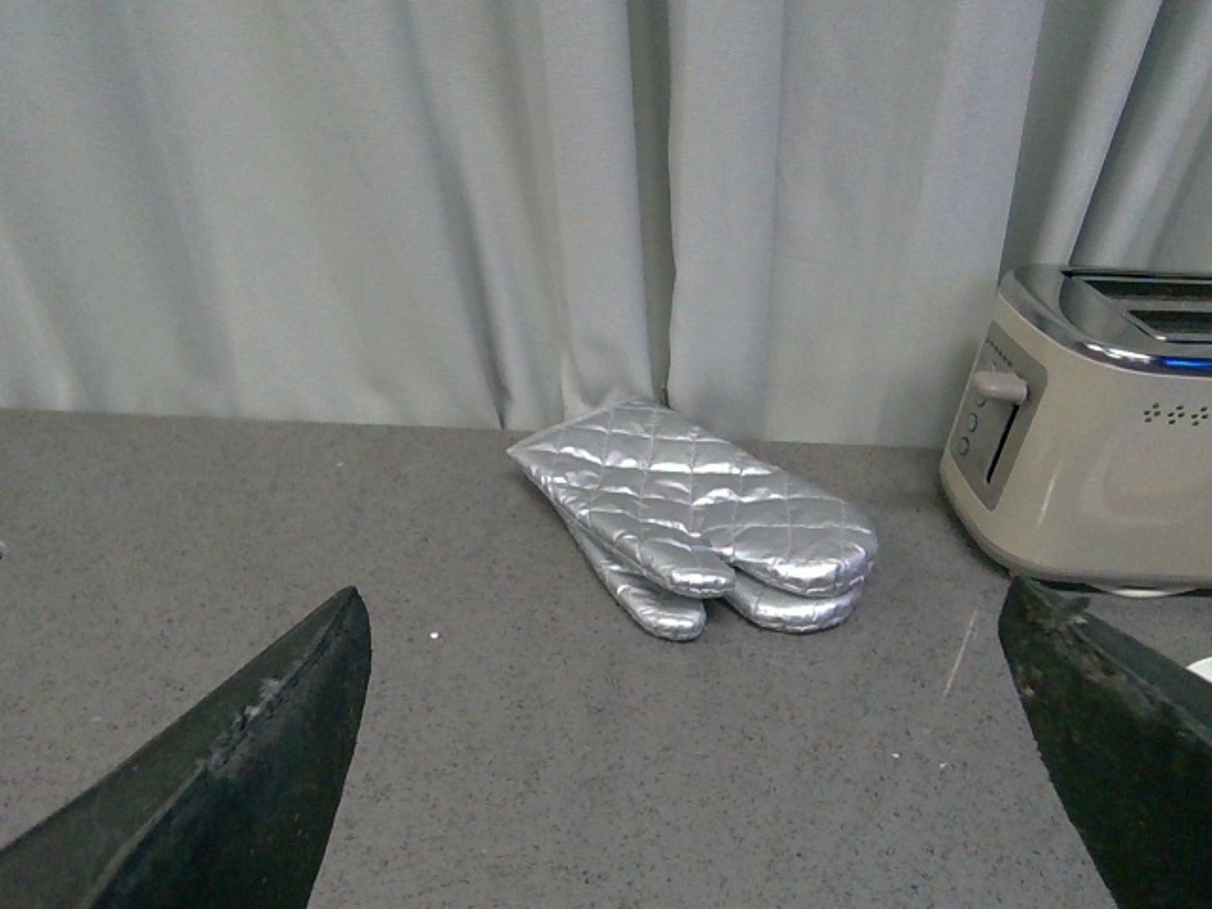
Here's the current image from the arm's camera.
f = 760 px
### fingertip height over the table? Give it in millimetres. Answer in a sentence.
The drop is 285mm.

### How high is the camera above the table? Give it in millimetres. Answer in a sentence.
It's 354mm up.

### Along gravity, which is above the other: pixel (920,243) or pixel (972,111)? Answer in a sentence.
Pixel (972,111) is higher.

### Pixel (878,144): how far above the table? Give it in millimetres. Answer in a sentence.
Its height is 270mm.

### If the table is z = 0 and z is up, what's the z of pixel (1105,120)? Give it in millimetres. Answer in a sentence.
Its height is 293mm.

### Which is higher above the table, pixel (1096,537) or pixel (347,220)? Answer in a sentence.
Pixel (347,220) is higher.

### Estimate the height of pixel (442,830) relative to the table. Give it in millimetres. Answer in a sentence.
Its height is 0mm.

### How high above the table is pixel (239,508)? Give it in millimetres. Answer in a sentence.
Its height is 0mm.

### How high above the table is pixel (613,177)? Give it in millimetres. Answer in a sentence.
It's 239mm up.

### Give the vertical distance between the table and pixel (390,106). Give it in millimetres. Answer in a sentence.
Its height is 282mm.

